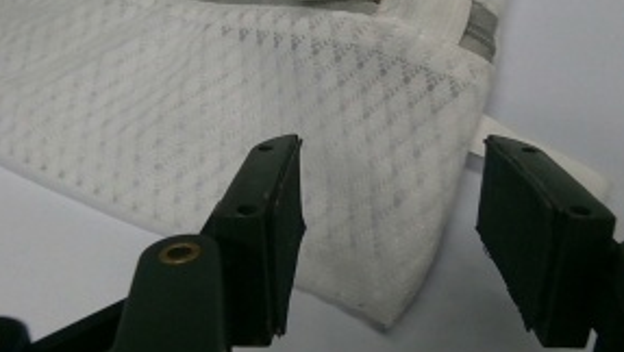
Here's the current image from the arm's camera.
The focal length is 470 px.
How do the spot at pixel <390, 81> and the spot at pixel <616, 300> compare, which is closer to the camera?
spot at pixel <616, 300>
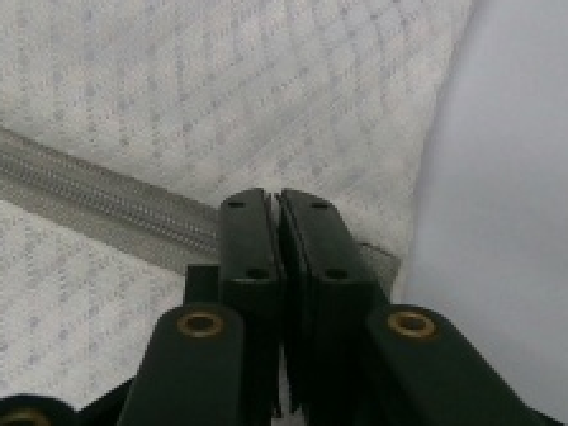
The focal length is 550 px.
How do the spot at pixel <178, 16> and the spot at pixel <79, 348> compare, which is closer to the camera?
spot at pixel <79, 348>
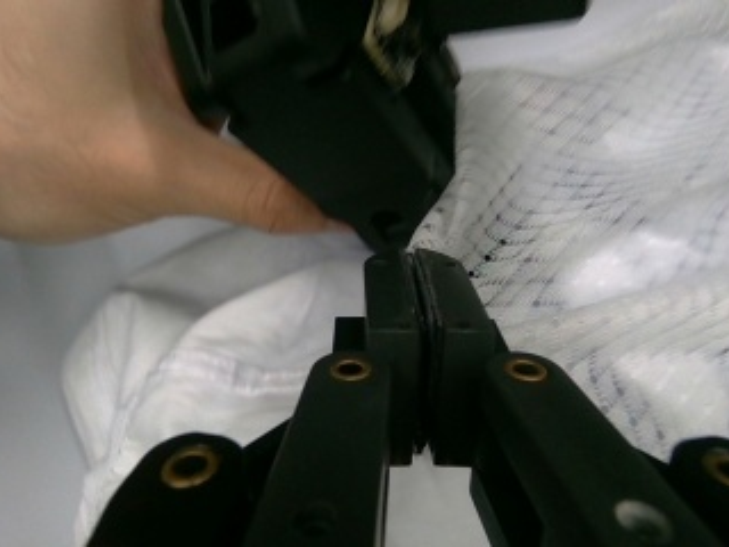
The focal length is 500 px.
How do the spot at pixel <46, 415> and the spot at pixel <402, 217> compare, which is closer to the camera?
spot at pixel <402, 217>
